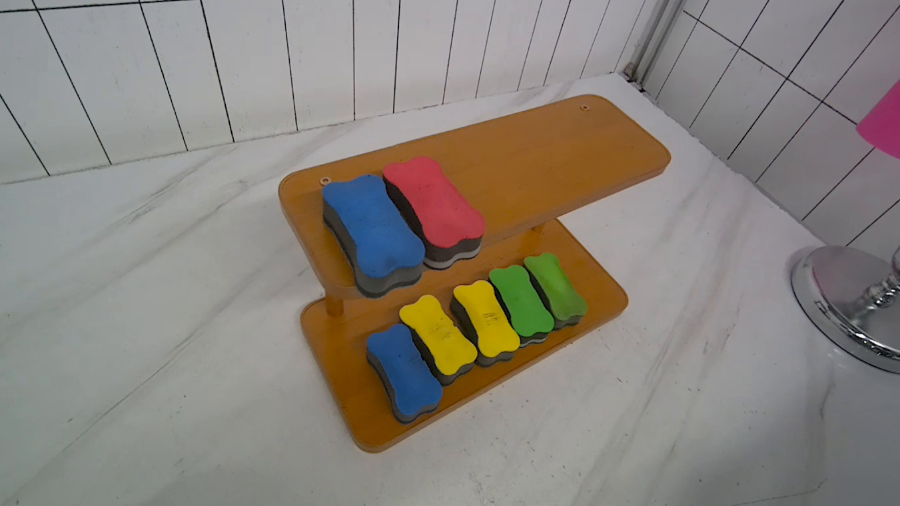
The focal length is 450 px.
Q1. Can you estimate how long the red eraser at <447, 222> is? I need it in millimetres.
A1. 68 millimetres

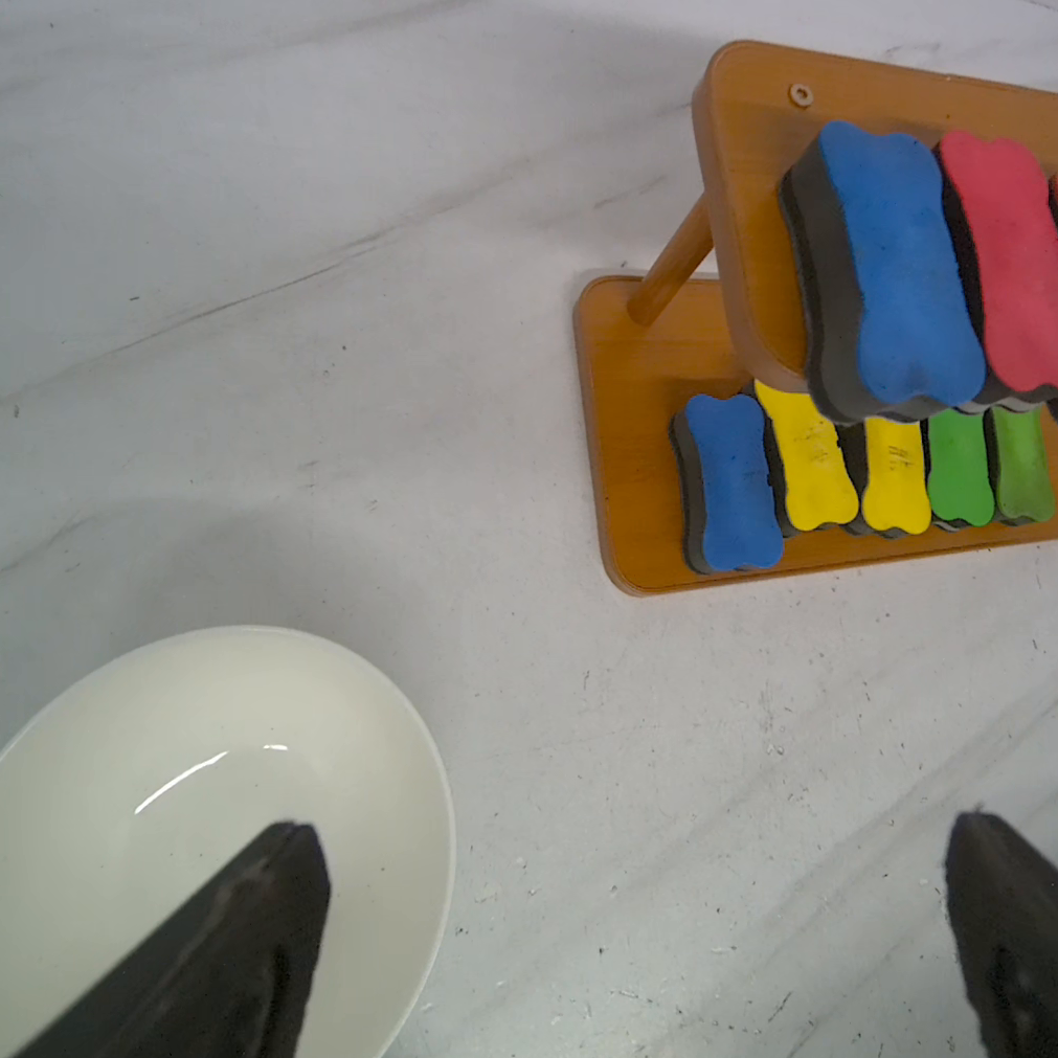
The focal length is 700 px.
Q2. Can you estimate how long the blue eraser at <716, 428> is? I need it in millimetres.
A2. 67 millimetres

